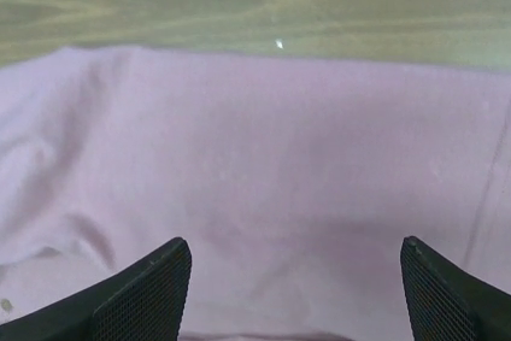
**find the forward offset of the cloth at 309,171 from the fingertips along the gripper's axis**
Something like 61mm.

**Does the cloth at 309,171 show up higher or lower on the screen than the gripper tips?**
The cloth at 309,171 is higher in the photo.

